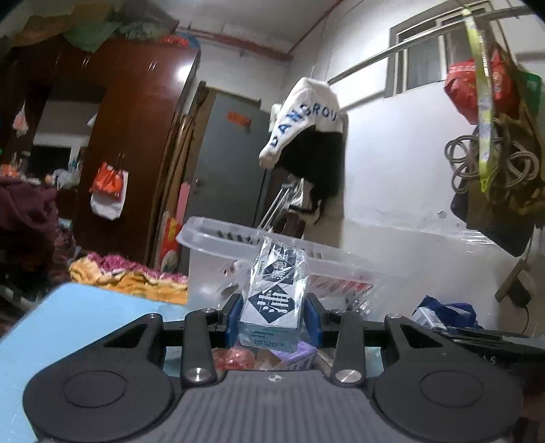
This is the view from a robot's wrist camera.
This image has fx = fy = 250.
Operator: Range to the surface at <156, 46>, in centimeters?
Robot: 172.4 cm
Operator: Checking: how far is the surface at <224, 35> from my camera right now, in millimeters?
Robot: 2288 mm
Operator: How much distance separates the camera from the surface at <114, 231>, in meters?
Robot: 1.976 m
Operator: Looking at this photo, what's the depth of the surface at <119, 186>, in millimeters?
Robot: 1877 mm
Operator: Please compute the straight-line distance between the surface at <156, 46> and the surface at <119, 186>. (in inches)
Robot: 57.4 in
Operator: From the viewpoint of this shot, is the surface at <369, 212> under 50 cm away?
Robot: no
